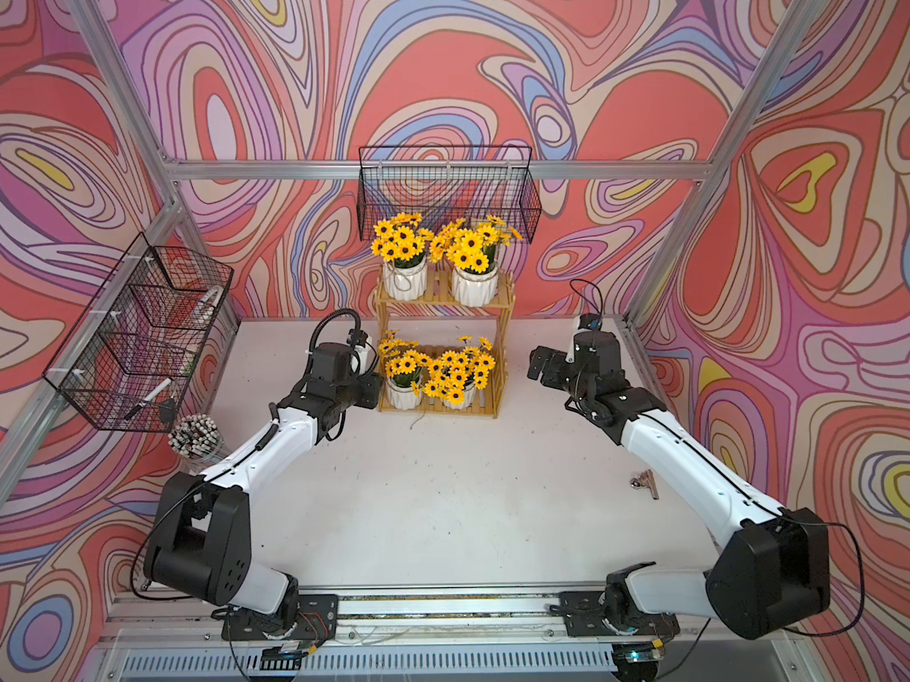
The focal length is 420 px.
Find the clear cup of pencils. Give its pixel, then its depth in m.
(196, 438), 0.771 m
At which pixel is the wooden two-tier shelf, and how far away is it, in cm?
(438, 353), 89.9 cm
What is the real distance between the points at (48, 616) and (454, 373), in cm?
77.2
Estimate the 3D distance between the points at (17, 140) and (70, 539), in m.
0.609
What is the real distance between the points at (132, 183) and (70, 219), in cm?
19.9
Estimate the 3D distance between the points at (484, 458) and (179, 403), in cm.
63.2
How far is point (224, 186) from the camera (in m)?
0.955
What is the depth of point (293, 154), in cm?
91.1
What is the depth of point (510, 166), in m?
0.893
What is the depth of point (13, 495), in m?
0.538
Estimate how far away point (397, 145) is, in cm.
90.7
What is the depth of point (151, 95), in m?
0.808
